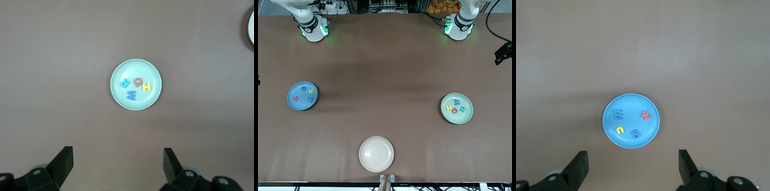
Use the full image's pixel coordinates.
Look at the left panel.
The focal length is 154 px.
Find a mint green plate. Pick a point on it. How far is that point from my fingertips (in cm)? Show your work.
Where the fingertips would meet: at (118, 155), depth ≈ 16.4 cm
Mint green plate: at (136, 66), depth ≈ 60.9 cm
Ahead = object depth - fingertip depth = 60.9 - 16.4 = 44.5 cm
Right of the fingertips ≈ 4.4 cm
Down from the fingertips ≈ -18.1 cm
Total distance = √(ahead² + right² + down²) = √(44.5² + 4.4² + (-18.1)²) = 48.2 cm
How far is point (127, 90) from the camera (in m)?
0.624
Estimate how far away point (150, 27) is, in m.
0.597
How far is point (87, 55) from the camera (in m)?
0.617
